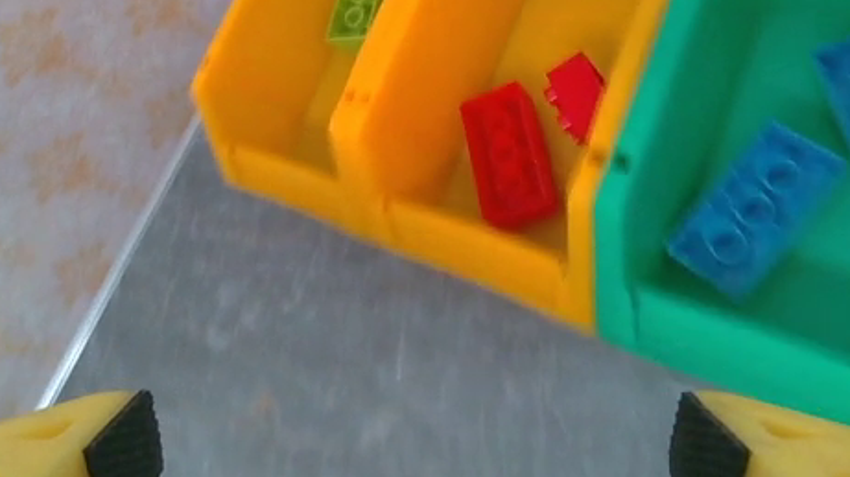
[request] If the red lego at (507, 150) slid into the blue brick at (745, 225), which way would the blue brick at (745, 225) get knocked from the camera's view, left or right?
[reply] Right.
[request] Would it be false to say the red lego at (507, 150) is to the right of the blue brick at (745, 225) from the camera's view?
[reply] Yes.
